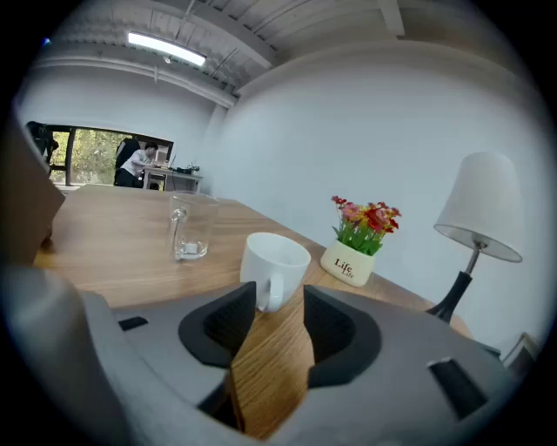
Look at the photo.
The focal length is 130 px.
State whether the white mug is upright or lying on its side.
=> The white mug is standing upright.
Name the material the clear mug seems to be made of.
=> Clear glass or plastic
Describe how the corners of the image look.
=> The corners are dark, with a black rounded border around the view.
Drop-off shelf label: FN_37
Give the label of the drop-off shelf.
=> FN_37
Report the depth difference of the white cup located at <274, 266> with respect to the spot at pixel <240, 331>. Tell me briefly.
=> 45 mm more distance.
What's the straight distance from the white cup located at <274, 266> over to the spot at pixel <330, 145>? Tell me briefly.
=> roughly 1095 mm
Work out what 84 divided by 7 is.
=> 84 divided by 7 is 12.
